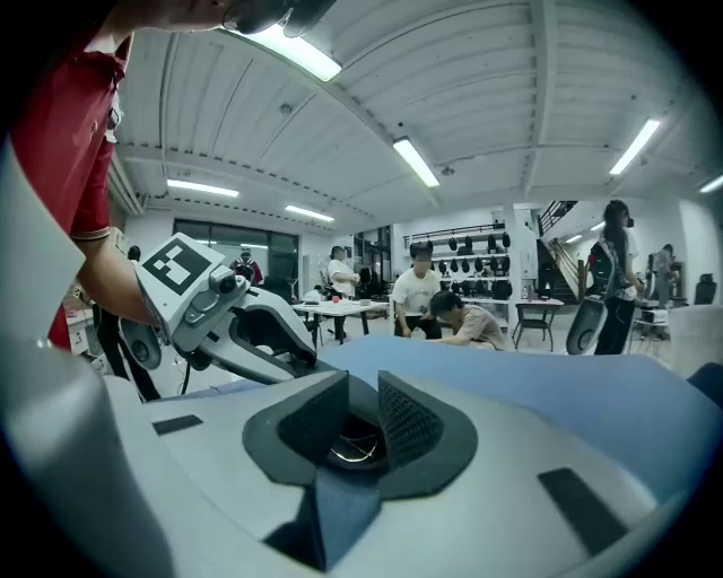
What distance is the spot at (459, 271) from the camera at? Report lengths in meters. 3.113
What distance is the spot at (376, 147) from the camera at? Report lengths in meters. 2.095
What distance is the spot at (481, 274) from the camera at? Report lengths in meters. 2.847
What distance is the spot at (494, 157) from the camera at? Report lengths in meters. 1.926
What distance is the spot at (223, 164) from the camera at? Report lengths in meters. 1.899
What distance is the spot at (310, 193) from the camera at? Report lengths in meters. 3.250
